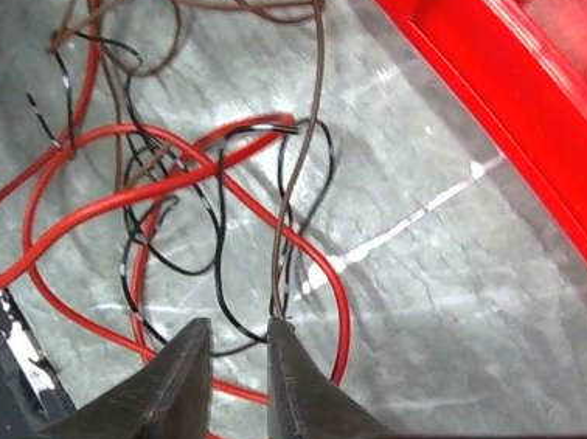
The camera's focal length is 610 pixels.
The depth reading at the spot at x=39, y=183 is 231 mm.
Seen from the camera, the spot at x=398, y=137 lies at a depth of 189 mm.
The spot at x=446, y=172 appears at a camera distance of 185 mm.
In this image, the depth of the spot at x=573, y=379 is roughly 174 mm.
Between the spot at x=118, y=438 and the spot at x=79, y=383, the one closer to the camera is the spot at x=118, y=438.
